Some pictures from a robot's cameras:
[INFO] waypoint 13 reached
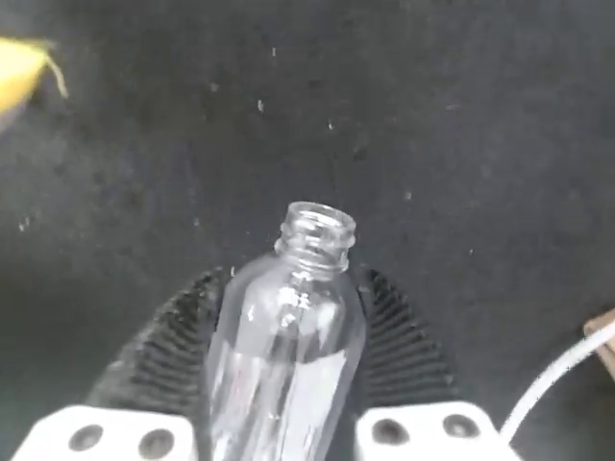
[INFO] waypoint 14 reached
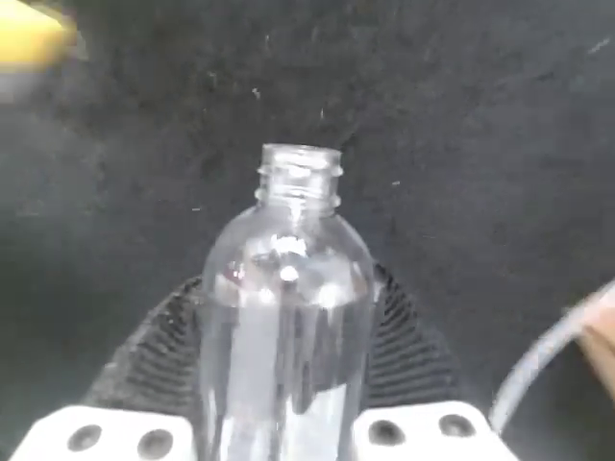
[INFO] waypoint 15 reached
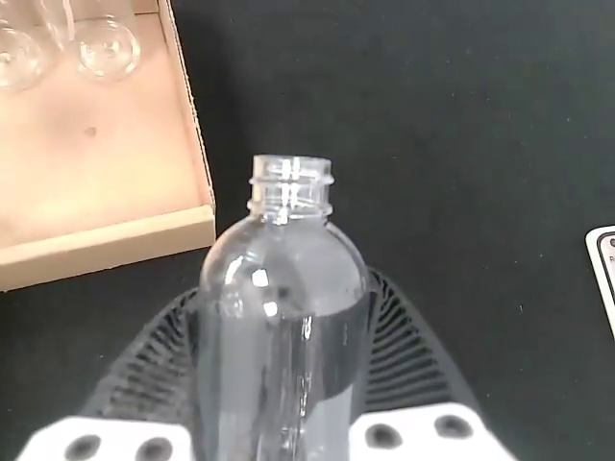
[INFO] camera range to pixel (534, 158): 268 mm
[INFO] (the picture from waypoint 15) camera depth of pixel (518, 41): 285 mm
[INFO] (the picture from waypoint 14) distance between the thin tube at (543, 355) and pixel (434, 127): 85 mm
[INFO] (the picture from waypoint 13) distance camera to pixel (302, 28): 111 mm
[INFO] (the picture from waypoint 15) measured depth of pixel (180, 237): 198 mm
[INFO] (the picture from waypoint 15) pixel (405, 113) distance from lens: 262 mm
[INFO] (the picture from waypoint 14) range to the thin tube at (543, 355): 145 mm
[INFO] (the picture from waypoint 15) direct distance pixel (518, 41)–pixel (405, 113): 98 mm
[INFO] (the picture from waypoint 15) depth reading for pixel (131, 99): 234 mm
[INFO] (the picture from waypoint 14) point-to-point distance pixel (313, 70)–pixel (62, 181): 83 mm
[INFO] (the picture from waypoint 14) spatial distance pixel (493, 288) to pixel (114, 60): 132 mm
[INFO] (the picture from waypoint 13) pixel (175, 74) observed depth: 116 mm
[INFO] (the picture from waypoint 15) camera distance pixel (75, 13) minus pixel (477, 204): -34 mm
